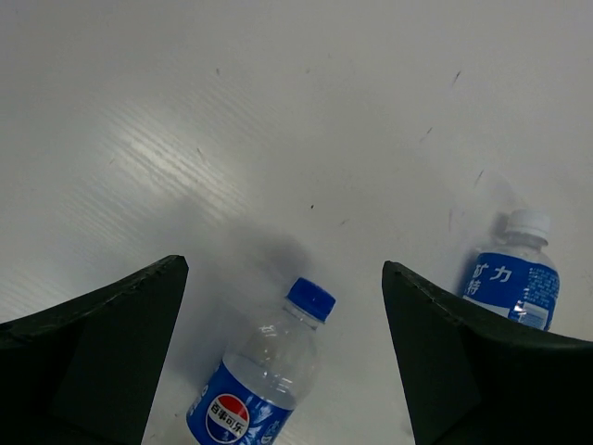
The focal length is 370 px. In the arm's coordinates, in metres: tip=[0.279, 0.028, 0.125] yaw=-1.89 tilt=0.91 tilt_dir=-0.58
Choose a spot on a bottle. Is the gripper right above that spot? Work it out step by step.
Bottle: at (513, 282)
Going straight down, the gripper lands at: (237, 247)
Offset right in the image ≈ 0.196 m
Offset up in the image ≈ -0.025 m
Image right, in the arm's axes = (cos(yaw), sin(yaw)) = (cos(-1.89), sin(-1.89)) = (-0.314, -0.949)
Image up, in the arm's axes = (-sin(yaw), cos(yaw)) = (0.949, -0.314)
Move = offset right * image right + offset up * image up = 0.196 * (-0.314, -0.949) + (-0.025) * (0.949, -0.314) = (-0.085, -0.178) m
Goal = tip + move = (0.279, 0.028) + (-0.085, -0.178) = (0.194, -0.150) m
Length of the move = sqrt((-0.085)^2 + (-0.178)^2) = 0.197 m
Lined up (within 0.02 m)? 0.197 >= 0.02, so no
